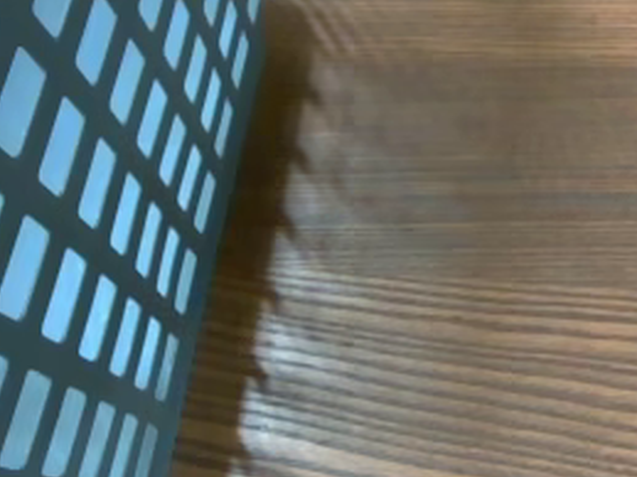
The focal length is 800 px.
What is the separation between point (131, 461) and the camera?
30.6cm

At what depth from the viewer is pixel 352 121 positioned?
415 millimetres

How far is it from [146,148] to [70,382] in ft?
0.276

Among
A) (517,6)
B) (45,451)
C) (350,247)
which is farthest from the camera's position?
(517,6)

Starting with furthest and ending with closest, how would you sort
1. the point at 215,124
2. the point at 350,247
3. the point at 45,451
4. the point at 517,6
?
the point at 517,6 → the point at 350,247 → the point at 215,124 → the point at 45,451

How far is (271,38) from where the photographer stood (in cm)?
45.1

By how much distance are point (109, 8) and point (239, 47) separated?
12.4cm

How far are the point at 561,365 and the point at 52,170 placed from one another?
21.9 cm

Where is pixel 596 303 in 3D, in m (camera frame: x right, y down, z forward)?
(0.124, 0.029, 0.342)

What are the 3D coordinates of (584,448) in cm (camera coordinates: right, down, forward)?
(11.2, 8.8, 32.1)

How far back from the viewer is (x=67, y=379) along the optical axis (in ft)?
0.830

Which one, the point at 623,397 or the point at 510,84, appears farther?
the point at 510,84

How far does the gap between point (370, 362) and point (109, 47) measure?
17.7 centimetres

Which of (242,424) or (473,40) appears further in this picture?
(473,40)

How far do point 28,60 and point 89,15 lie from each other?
0.034m

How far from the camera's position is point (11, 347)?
22.3 centimetres

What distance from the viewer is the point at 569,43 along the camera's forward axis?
0.399 metres

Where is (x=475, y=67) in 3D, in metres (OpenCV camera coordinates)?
(0.082, -0.088, 0.408)

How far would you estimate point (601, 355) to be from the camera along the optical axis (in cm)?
33.3

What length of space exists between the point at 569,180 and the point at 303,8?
18.2 cm

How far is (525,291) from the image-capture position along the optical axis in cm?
35.4

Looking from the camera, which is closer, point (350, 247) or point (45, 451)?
point (45, 451)

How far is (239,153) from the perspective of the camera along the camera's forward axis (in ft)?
1.285
